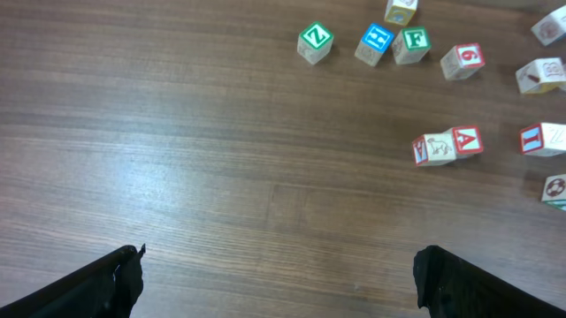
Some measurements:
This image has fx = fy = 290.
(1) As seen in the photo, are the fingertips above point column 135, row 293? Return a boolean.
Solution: true
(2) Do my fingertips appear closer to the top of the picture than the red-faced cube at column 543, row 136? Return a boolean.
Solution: false
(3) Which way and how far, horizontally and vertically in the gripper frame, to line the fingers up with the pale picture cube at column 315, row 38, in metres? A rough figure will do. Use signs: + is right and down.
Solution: (0.04, -0.05)
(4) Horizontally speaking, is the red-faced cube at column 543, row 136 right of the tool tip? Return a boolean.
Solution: true
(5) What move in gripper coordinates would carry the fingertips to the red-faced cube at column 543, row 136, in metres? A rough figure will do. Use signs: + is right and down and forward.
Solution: (0.28, 0.04, 0.22)
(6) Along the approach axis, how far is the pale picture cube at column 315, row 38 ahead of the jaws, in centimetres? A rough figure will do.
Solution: 29
